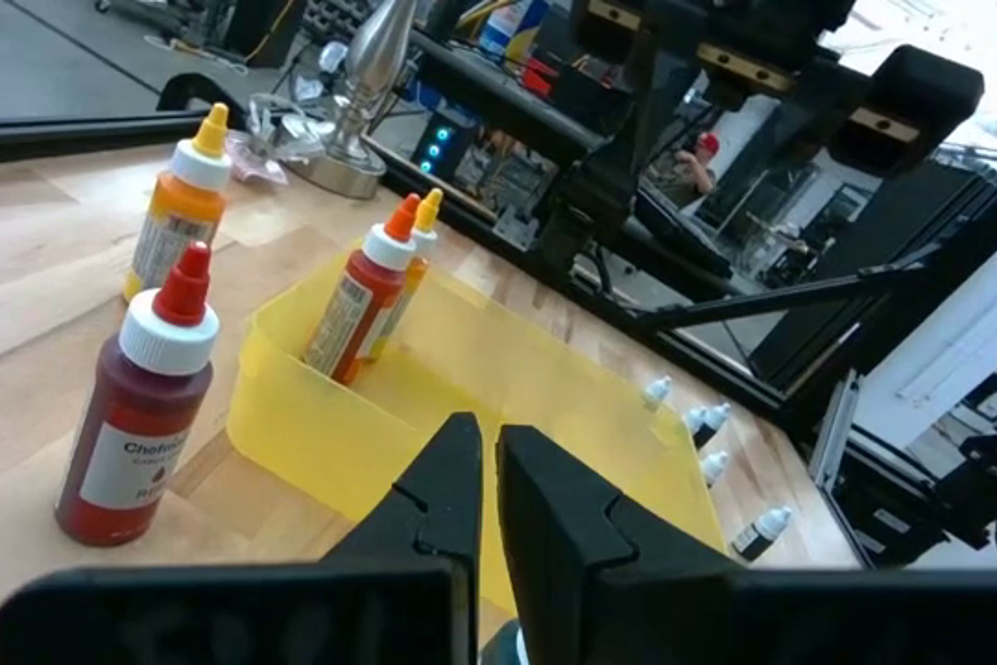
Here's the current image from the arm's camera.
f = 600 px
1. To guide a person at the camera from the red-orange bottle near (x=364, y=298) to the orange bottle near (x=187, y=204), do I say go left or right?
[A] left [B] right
[A]
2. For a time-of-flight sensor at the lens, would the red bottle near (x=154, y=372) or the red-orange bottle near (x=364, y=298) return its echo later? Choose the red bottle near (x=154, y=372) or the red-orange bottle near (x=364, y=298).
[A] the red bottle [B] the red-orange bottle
[B]
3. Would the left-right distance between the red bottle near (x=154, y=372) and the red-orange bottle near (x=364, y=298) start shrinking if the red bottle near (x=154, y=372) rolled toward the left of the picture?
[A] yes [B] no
[B]
